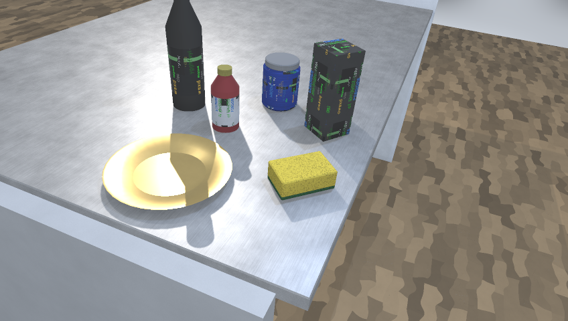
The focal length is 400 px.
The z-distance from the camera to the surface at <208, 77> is 1.08 m.
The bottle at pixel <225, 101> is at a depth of 0.82 m.
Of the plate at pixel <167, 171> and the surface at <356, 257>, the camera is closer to the plate at pixel <167, 171>.
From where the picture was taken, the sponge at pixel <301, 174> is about 0.70 m away.
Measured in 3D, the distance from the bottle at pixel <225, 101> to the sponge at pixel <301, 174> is 0.24 m.
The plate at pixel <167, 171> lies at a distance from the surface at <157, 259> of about 0.48 m.
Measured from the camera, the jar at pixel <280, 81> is 0.91 m away.
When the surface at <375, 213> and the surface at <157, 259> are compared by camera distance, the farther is the surface at <375, 213>.
